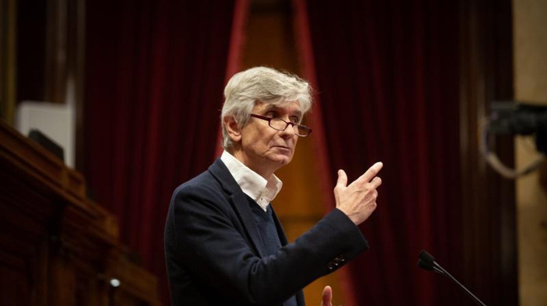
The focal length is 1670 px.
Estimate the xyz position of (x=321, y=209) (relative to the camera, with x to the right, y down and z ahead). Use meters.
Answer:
(0.35, 0.41, 12.12)

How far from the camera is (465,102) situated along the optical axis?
37.4 ft

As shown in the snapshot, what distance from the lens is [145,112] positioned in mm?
11727

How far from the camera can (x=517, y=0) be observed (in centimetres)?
1141

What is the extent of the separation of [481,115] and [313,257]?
7604mm

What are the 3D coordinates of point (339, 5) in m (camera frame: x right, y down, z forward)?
(0.47, -1.05, 11.89)

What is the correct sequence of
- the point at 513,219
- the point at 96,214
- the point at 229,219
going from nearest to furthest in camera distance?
the point at 229,219 → the point at 96,214 → the point at 513,219

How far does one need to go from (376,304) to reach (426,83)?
5.26ft

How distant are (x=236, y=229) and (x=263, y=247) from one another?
0.47 ft

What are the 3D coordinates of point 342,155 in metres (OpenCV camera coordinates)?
(0.48, 0.02, 11.54)

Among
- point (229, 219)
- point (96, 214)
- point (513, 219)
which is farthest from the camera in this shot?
point (513, 219)

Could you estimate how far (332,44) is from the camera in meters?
11.8

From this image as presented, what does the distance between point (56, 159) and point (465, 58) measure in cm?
580

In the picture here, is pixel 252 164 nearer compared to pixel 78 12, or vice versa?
pixel 252 164

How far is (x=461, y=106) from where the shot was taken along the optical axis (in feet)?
37.5

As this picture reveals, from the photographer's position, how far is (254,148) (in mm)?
4336

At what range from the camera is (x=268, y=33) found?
12531mm

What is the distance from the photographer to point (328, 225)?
3.87 meters

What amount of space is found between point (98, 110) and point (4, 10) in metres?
1.07

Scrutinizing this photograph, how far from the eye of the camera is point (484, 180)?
11172 mm

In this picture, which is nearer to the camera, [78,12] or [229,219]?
[229,219]

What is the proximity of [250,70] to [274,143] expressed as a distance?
249 mm

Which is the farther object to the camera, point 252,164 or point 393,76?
point 393,76
